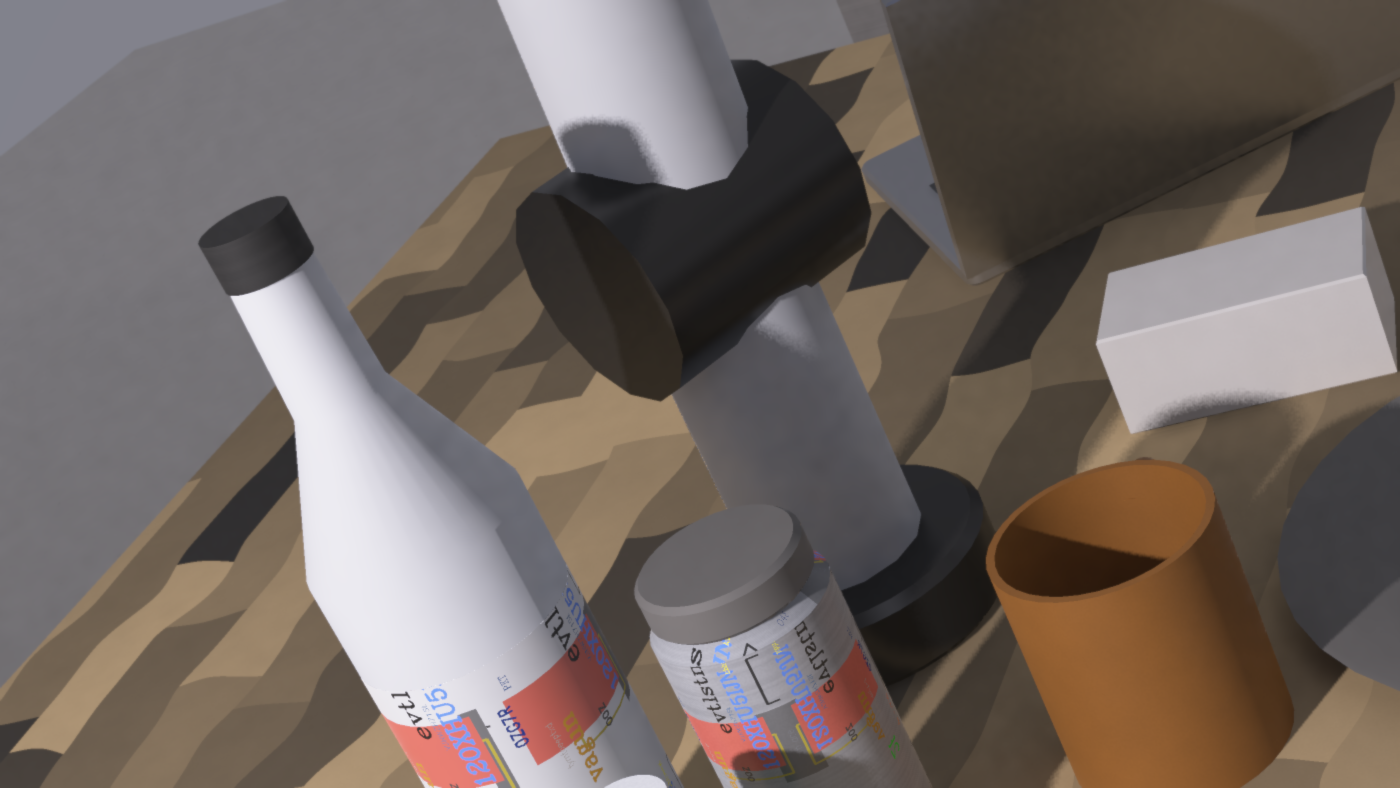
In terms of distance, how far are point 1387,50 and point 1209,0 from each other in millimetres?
125

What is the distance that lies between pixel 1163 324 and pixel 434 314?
630 millimetres

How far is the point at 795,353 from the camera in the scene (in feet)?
2.796

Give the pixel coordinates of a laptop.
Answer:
(1102, 107)

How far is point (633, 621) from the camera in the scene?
1010mm

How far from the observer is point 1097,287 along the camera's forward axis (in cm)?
110.5

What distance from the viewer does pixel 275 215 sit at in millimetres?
675

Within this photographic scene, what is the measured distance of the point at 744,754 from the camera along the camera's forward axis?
720mm

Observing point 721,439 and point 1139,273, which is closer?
point 721,439

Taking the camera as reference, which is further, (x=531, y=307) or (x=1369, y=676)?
(x=531, y=307)

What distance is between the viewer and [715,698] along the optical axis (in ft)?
2.333

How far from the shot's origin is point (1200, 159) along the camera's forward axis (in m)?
1.156

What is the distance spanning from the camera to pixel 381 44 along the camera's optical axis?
17.961 ft

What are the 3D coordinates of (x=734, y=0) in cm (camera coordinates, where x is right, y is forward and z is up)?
(6.9, 455.3, 78.8)

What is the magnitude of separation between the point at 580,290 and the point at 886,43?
0.753 meters

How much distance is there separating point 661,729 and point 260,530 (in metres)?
0.420

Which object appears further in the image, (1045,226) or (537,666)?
(1045,226)

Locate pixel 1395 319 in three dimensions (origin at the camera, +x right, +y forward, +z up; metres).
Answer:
(0.295, 0.965, 0.032)

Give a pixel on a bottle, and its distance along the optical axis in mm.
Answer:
[429,549], 696 mm
